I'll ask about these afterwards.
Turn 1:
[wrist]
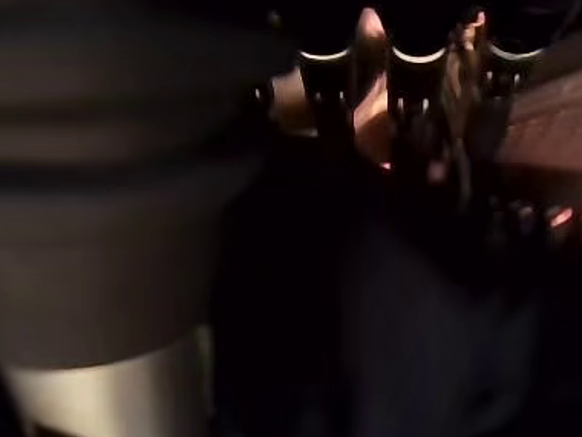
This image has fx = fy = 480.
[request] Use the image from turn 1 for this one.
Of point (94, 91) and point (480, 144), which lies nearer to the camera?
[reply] Pretty sure it's point (94, 91).
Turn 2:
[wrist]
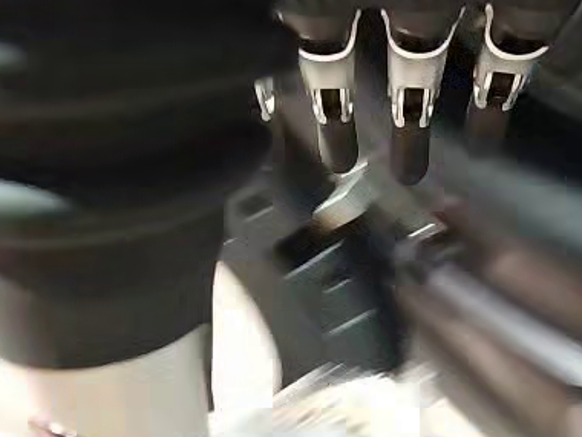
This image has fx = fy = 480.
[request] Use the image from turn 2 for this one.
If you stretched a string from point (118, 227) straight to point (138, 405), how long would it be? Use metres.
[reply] Best guess: 0.032 metres.
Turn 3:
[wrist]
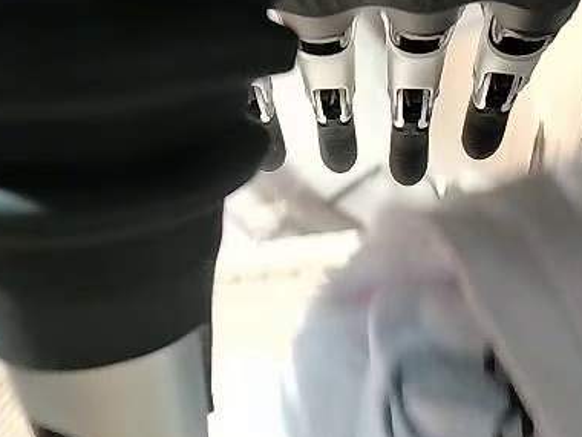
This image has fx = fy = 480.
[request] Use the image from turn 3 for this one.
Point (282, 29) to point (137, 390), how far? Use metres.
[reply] The distance is about 0.052 metres.
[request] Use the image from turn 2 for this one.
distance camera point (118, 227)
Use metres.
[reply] 0.059 metres.
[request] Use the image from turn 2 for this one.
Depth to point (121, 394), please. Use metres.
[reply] Roughly 0.073 metres.
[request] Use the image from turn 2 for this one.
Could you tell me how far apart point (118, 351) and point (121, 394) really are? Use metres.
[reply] Looks like 0.008 metres.
